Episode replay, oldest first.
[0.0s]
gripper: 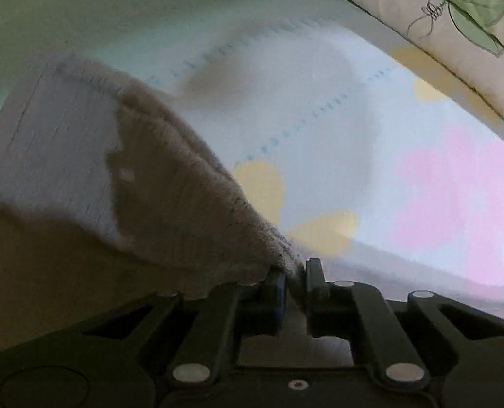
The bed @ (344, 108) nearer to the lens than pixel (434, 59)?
yes

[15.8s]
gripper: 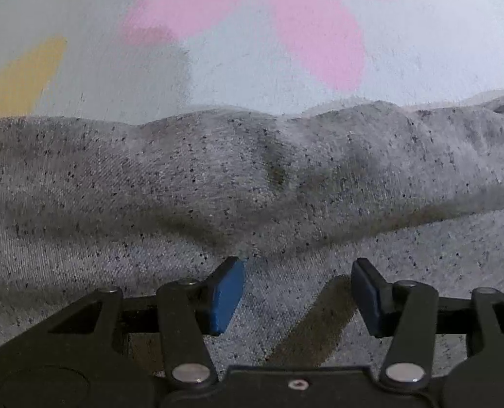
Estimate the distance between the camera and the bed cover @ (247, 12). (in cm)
23.3

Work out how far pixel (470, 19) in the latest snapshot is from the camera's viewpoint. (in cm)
29.0

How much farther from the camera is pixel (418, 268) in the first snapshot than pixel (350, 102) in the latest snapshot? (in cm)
9.4

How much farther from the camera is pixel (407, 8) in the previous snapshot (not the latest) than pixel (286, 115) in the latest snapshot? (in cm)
38.4

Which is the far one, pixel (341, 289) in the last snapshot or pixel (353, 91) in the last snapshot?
pixel (353, 91) in the last snapshot

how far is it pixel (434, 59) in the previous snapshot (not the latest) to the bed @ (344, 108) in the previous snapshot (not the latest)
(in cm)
33.2

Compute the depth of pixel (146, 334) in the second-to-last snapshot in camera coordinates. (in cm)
7.9

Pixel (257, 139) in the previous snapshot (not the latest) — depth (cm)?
34.5

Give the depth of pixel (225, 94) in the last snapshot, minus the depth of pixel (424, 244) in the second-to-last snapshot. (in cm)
-12.6

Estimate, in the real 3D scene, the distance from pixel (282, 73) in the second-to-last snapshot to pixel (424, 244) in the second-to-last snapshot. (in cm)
25.0

